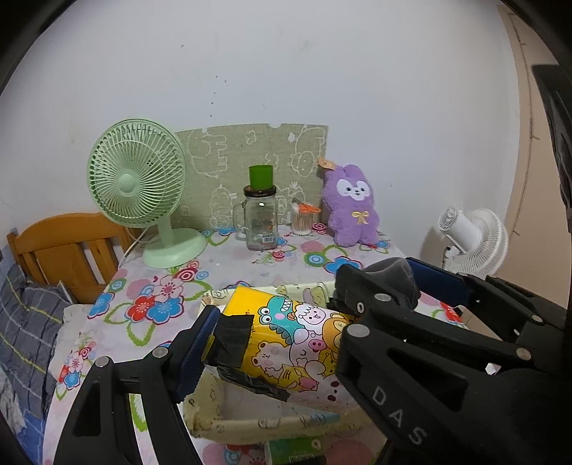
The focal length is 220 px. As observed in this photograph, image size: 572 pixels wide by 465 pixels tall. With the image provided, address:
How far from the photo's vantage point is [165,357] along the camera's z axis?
0.07m

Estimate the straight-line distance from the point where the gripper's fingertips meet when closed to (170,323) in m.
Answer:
0.27

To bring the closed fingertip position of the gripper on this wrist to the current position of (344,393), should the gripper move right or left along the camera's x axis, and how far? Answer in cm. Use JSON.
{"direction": "right", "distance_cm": 2.4}

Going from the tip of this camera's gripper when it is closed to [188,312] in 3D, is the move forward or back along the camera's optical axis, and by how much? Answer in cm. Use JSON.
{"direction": "forward", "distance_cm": 19.9}

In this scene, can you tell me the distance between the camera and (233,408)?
7.67 inches

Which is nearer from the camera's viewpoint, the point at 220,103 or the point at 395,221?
the point at 220,103

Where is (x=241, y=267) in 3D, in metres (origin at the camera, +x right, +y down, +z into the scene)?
(-0.096, 0.035, 0.445)

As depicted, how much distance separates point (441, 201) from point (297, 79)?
651mm

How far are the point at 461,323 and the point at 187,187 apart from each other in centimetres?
69.9

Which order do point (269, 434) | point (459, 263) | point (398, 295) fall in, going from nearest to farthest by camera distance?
point (398, 295), point (269, 434), point (459, 263)

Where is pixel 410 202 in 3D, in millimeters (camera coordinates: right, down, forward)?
(414, -160, 654)

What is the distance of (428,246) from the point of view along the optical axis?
0.76 metres

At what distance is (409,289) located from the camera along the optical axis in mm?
99

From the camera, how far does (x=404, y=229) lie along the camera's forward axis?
70.4 cm

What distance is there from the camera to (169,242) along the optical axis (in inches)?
18.49

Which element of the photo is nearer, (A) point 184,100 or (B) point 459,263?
(A) point 184,100

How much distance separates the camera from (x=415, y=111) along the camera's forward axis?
49.5 centimetres

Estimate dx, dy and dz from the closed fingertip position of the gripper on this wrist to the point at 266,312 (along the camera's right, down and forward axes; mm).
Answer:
(-10, -5, -28)

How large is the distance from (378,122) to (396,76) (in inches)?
6.94

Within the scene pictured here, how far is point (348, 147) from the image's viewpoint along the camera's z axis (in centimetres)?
54.3

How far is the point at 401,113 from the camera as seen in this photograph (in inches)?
19.64

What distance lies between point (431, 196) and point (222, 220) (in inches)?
27.81

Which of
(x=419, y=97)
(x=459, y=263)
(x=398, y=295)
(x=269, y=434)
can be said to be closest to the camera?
(x=398, y=295)

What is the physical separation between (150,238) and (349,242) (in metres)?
0.54

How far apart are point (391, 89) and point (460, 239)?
50.6 cm

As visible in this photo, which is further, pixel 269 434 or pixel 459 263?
pixel 459 263

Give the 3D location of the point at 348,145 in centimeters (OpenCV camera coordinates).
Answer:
(16.3, -28.5, 54.0)
